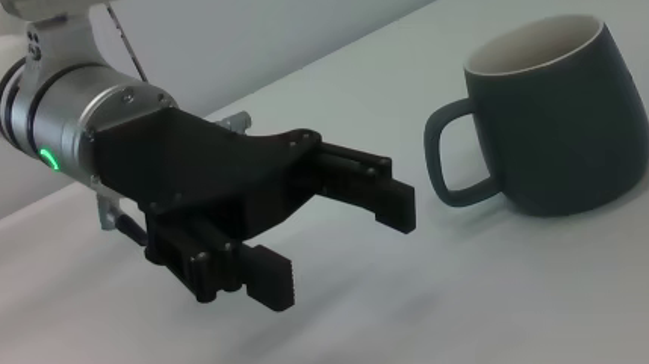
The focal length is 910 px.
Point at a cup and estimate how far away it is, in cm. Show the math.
Location: (555, 106)
Opposite edges: (427, 160), (635, 91)
Size in the image = sqrt((635 - 427)^2 + (160 - 91)^2) = 219 px
Real size ≈ 12.1 cm
Distance from the camera = focal length * real size / size in the image = 910 * 12.1 / 219 = 50.3 cm
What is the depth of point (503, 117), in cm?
48.2
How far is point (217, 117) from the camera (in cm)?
88.2
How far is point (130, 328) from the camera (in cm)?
53.9
